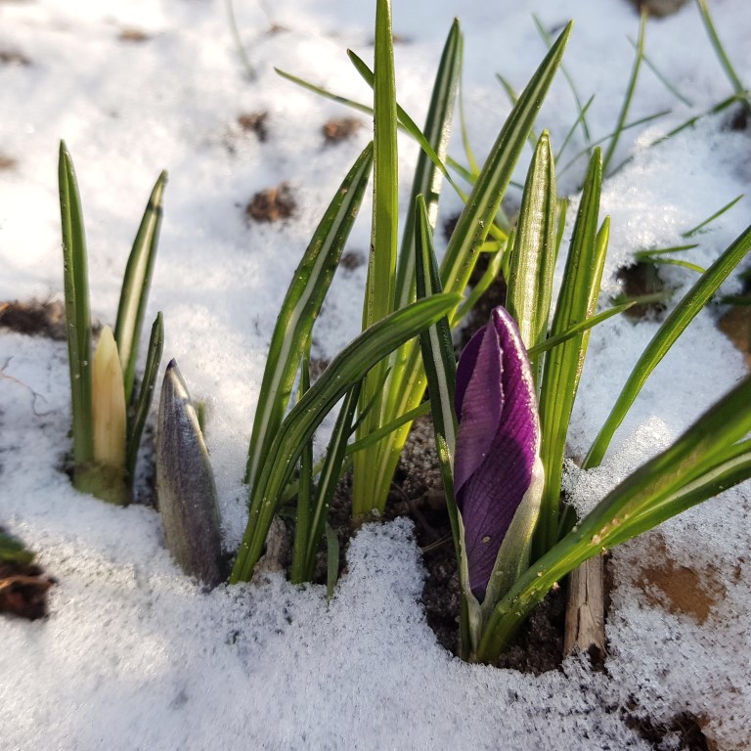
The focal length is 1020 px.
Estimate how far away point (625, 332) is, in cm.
21.4
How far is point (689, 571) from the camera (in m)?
0.174
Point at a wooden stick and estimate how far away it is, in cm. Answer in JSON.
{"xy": [586, 611], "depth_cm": 17.0}
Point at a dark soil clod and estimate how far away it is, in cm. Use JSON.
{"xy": [272, 204], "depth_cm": 24.2}
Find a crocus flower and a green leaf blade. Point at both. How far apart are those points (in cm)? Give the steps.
Crocus flower: at (495, 445), depth: about 14.5 cm
Green leaf blade: at (303, 311), depth: about 17.1 cm
Gap across the image: about 3.6 cm
Depth gap = 17.1 - 14.5 = 2.6 cm
Distance = sqrt(gap across the image^2 + depth gap^2) = sqrt(3.6^2 + 2.6^2) = 4.4 cm
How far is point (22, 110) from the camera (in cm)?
25.5
